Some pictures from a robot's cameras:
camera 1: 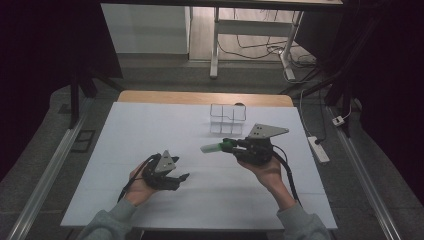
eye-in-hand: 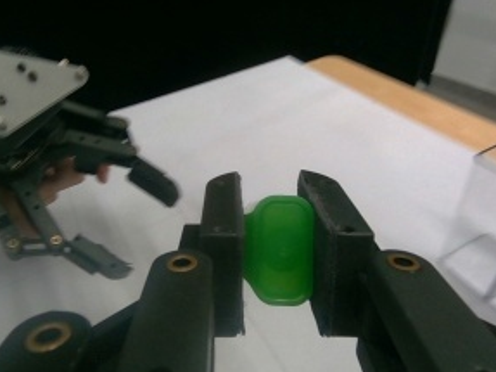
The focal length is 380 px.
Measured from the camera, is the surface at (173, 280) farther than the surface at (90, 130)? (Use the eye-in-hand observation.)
no
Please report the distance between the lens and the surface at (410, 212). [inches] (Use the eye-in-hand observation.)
13.4
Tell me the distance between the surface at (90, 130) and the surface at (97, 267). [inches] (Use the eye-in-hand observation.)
3.7
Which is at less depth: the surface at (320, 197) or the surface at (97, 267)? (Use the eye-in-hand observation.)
surface at (320, 197)
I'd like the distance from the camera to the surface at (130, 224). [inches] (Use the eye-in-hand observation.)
14.1
